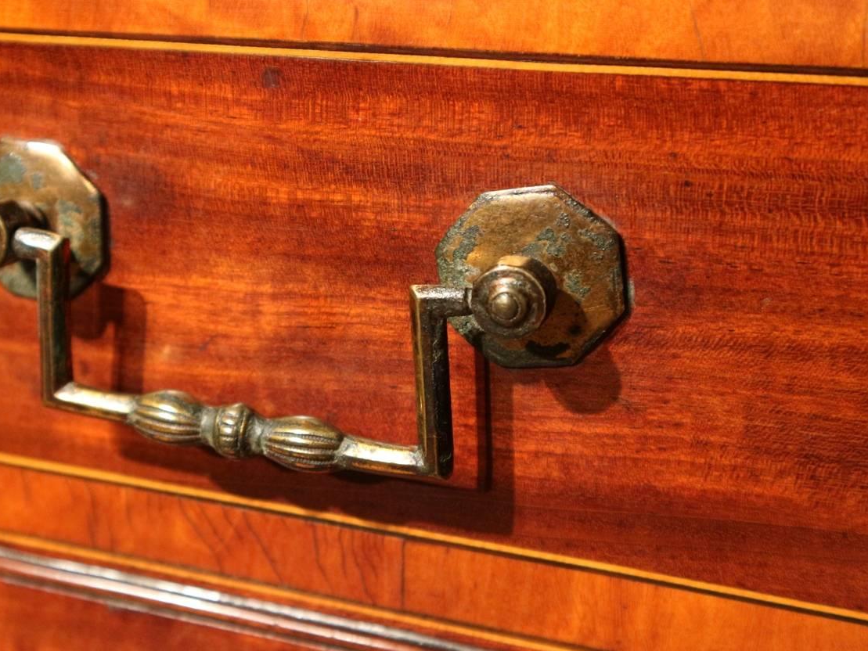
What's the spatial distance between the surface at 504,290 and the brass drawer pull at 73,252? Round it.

3 in

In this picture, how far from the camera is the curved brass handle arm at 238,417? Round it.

11 in

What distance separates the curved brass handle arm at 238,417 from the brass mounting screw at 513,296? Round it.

2 in

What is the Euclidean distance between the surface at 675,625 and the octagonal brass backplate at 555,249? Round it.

3 in

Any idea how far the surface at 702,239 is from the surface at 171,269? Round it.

4 in

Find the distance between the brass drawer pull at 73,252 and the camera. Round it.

12 in

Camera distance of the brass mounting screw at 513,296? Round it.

10 in

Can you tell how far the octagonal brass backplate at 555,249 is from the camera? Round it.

11 in

